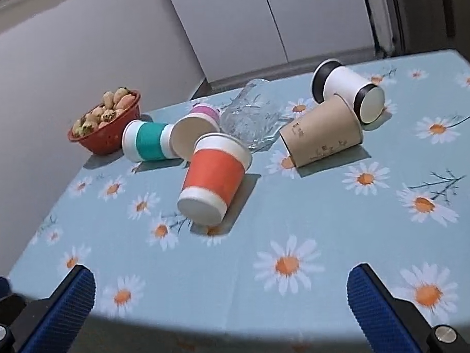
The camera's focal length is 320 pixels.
If a spotlight sweeping sideways lit the brown cup at (x=326, y=129) first and then the orange cup at (x=221, y=159), which way was it moving, left or right?
=> left
To push the brown cup at (x=326, y=129) off the farther of the photo's left and right edges, which side of it do I poke, left or right?
=> right
